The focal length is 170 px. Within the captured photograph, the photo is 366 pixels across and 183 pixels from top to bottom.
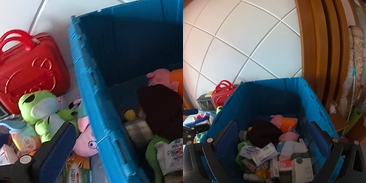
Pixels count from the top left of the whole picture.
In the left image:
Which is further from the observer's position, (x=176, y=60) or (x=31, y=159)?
(x=176, y=60)

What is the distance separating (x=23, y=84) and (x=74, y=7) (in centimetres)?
34.0

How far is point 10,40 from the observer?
1.536ft

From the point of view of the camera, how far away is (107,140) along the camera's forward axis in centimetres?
18.0

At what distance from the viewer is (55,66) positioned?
0.548m

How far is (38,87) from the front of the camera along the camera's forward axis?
56.9 cm

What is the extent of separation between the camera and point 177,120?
1.079 feet

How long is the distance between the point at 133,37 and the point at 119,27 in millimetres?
60

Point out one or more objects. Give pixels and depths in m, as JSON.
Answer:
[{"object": "green frog toy", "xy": [42, 109], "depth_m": 0.453}, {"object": "red case", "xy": [25, 68], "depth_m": 0.513}]

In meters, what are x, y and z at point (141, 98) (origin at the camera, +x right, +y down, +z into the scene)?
(0.120, 0.018, 0.398)

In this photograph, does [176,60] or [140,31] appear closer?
[140,31]

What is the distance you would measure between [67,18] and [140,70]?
34.6 centimetres

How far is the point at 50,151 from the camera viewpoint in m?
0.089

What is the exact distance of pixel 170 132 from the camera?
31.4 cm

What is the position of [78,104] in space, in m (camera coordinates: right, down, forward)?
(-0.042, 0.040, 0.517)

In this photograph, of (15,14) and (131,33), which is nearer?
(131,33)

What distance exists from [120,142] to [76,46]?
0.701ft

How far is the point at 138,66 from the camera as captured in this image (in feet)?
1.858
